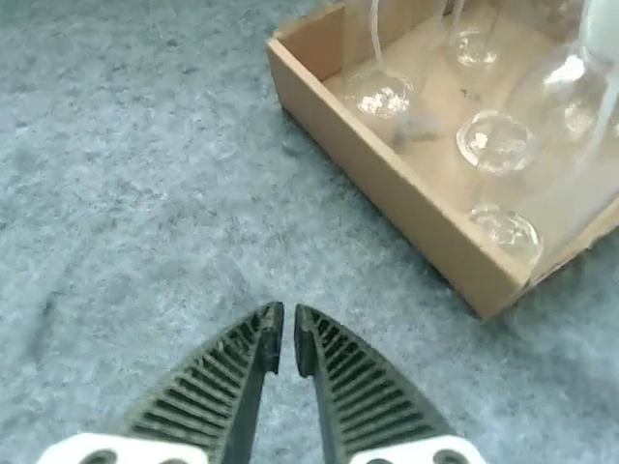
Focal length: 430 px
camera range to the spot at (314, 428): 15.8 centimetres
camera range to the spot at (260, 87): 24.2 centimetres
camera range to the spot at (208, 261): 19.2 centimetres
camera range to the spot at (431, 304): 17.8 centimetres
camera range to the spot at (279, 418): 16.1 centimetres
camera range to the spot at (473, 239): 14.5 centimetres
